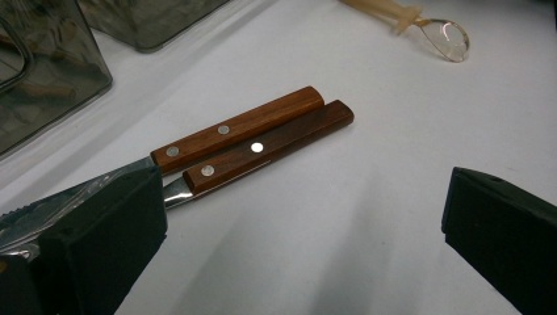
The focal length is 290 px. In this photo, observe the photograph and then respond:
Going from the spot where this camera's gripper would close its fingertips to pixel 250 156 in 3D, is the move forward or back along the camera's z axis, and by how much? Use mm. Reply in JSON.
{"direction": "forward", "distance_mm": 25}

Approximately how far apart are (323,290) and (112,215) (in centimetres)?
8.5

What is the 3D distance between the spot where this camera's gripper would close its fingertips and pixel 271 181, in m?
0.032

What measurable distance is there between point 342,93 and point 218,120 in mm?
82

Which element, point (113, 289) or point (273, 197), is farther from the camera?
point (273, 197)

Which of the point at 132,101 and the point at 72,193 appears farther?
the point at 132,101

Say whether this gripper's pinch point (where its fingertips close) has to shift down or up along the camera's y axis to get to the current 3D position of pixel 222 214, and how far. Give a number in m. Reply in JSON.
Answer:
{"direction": "down", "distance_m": 0.018}

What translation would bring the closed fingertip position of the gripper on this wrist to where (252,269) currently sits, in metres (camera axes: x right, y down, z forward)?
(-0.020, 0.038, 0.003)

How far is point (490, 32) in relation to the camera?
253 millimetres

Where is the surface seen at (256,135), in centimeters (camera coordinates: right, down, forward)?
(-1.1, -1.2, 15.1)

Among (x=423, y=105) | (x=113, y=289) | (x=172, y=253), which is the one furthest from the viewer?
(x=423, y=105)

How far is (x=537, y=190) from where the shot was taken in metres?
0.153

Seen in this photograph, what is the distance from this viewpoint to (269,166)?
148 millimetres

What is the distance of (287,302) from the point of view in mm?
110

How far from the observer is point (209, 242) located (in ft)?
0.399

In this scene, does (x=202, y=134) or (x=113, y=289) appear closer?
(x=113, y=289)

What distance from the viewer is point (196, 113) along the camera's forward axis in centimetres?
16.5

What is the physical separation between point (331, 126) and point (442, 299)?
0.094m

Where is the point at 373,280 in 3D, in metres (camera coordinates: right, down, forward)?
(0.040, 0.051, 0.118)

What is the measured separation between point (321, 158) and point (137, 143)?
0.097 meters

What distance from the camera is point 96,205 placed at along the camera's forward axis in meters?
0.065

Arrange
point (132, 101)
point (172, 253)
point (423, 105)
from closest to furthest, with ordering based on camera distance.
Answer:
point (172, 253)
point (132, 101)
point (423, 105)

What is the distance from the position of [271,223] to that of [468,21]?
273 millimetres

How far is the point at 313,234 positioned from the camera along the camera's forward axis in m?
0.128

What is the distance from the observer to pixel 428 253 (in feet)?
0.416

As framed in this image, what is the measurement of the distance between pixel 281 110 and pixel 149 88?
84 millimetres

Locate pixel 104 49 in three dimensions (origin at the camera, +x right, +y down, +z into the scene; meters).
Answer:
(-0.118, -0.073, 0.191)
